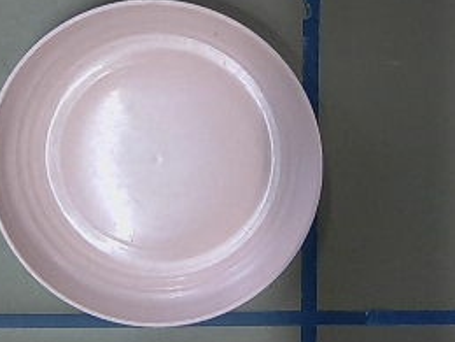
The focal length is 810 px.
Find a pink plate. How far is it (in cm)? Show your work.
Pixel: (153, 156)
Edges: (154, 0), (154, 325)
Apparent size = 325 - 0 = 325 px
Real size ≈ 20.1 cm
Distance = focal length × real size / apparent size = 810 × 20.1 / 325 = 50.1 cm
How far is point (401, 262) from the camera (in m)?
0.52
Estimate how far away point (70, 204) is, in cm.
51.2
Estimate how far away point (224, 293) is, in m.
0.51
